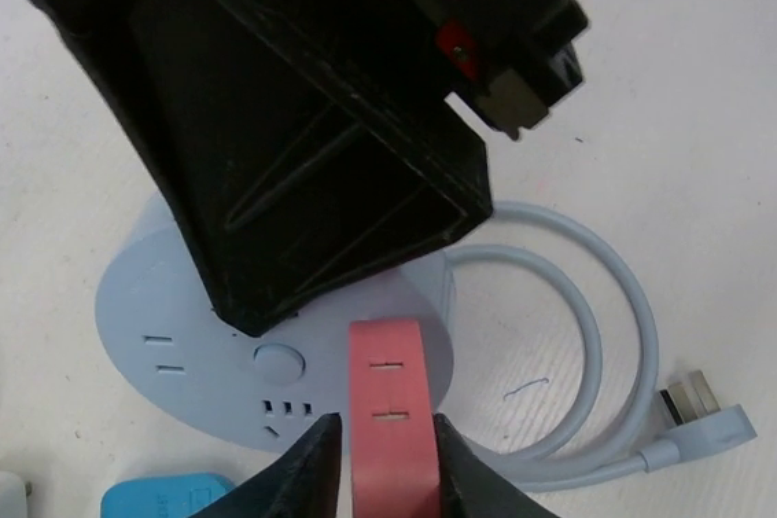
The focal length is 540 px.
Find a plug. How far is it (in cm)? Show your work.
Position in the image: (706, 430)
Edges: (672, 383), (703, 458)
Span in the image = sqrt((703 - 672)**2 + (458 - 383)**2) = 81 px
Physical span ~ 3.6 cm
Depth = focal length * physical span / span in the image = 540 * 3.6 / 81 = 24.0 cm
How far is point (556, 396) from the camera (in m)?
0.255
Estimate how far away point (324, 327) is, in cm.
13.7
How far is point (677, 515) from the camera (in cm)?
24.7
